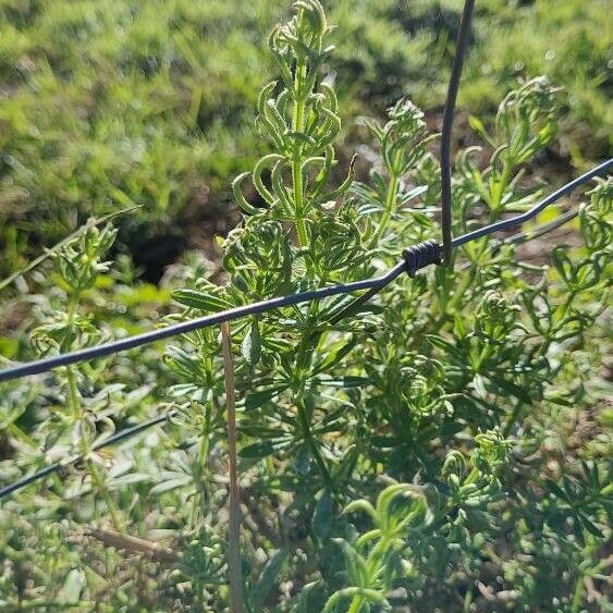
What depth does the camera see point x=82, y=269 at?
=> 80.7 cm.
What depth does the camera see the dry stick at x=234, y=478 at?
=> 72.4 cm.
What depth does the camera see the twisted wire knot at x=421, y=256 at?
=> 70.7 cm.
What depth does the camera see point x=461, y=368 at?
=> 79.9 cm.
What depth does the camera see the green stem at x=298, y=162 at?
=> 69.7 cm.
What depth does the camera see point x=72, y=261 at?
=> 79.7 cm.
